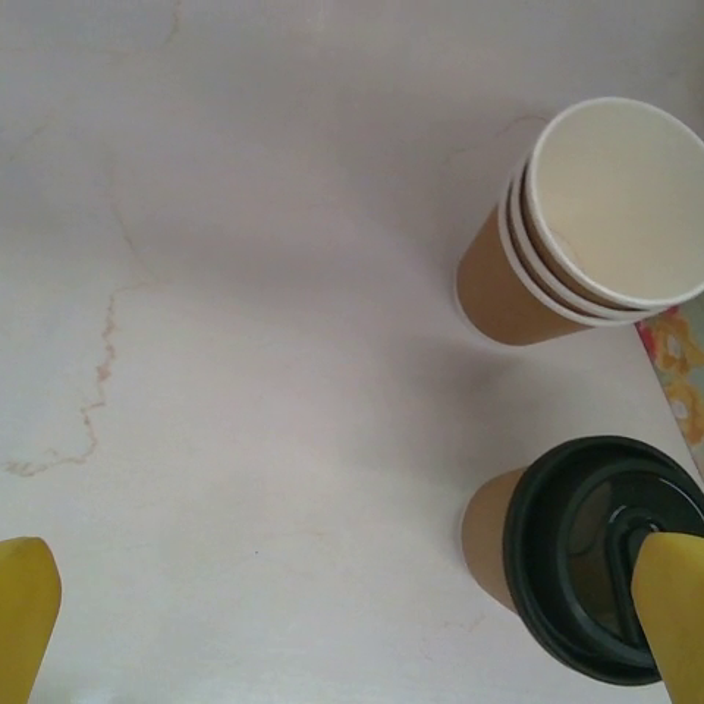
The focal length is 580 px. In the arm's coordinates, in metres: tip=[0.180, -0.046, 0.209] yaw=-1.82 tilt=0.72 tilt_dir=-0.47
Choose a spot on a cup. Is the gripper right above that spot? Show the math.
Cup: pixel (591, 565)
Spot straight below the gripper: (268, 523)
Gap right in the image ≈ 0.107 m
Gap up in the image ≈ -0.012 m
Image right, in the arm's axes = (cos(yaw), sin(yaw)) = (cos(-1.82), sin(-1.82)) = (-0.247, -0.969)
Image up, in the arm's axes = (-sin(yaw), cos(yaw)) = (0.969, -0.247)
Move = gap right * image right + gap up * image up = 0.107 * (-0.247, -0.969) + (-0.012) * (0.969, -0.247) = (-0.038, -0.101) m
New position = tip + move = (0.180, -0.046) + (-0.038, -0.101) = (0.142, -0.147) m
Distance to move = sqrt((-0.038)^2 + (-0.101)^2) = 0.108 m
Lined up (within 0.02 m)? 0.108 >= 0.02, so no
